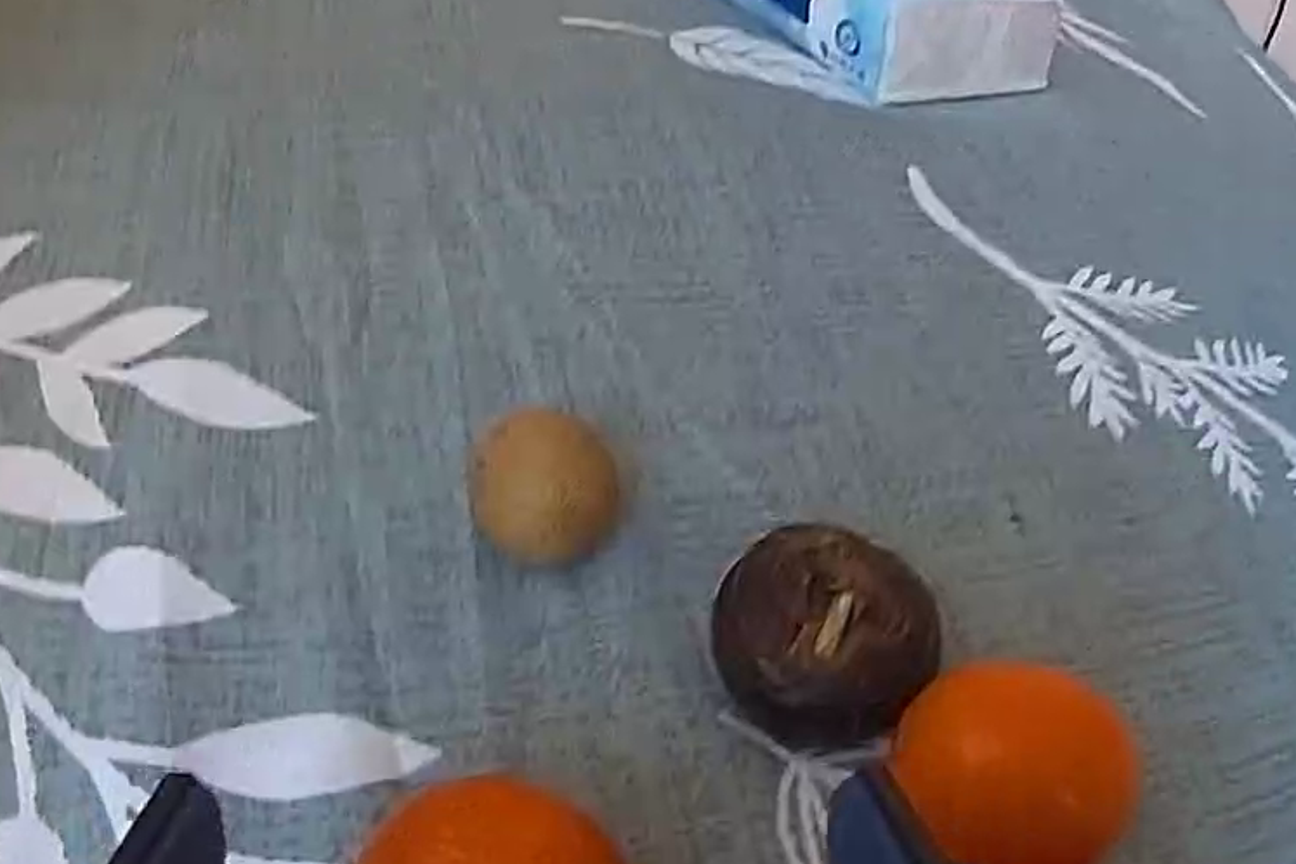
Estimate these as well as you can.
Input: If a line-scan sensor read this frame column by column starting from the left edge, which would it capture first, the tan kiwi or the dark round fruit at (x=826, y=634)?
1. the tan kiwi 2. the dark round fruit
Output: 1
Input: To push the dark round fruit at (x=826, y=634) toward the tan kiwi, should I put my hand on the left or right side of the dark round fruit at (x=826, y=634), as seen from the camera?
1. right 2. left
Output: 1
Input: Scanning the photo from top to bottom, which of the tan kiwi or the dark round fruit at (x=826, y=634) would you reach first?
1. the dark round fruit 2. the tan kiwi
Output: 2
